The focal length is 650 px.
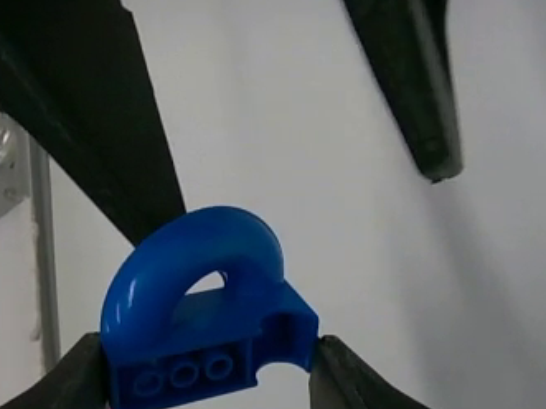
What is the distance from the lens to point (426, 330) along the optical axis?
31.4cm

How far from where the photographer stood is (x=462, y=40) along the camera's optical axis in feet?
1.126

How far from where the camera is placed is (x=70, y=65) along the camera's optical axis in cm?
12.7

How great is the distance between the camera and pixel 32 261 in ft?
1.696

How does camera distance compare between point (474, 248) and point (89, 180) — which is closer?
point (89, 180)

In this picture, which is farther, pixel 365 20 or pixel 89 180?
pixel 89 180

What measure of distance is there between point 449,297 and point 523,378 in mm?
49

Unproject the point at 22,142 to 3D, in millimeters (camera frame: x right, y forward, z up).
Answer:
(-222, 564, 55)

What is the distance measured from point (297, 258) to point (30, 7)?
0.264 metres

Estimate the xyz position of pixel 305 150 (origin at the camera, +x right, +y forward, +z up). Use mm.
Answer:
(19, 385, 31)

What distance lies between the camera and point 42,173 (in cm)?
55.2

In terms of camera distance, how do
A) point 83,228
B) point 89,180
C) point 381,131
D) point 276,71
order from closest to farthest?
point 89,180 < point 381,131 < point 276,71 < point 83,228

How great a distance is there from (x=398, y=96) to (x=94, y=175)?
0.191 ft

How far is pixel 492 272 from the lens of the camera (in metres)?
0.303

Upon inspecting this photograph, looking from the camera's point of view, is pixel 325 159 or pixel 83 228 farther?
pixel 83 228

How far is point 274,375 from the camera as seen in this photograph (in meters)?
0.359

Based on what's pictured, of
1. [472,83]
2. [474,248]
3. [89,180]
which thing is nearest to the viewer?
[89,180]

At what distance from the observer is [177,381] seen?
134mm

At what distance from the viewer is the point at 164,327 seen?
128 millimetres

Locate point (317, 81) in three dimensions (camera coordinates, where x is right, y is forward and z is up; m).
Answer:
(0.026, 0.393, 0.072)

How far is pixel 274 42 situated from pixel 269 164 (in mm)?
81

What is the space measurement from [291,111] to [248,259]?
0.273 metres

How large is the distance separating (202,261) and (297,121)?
273mm
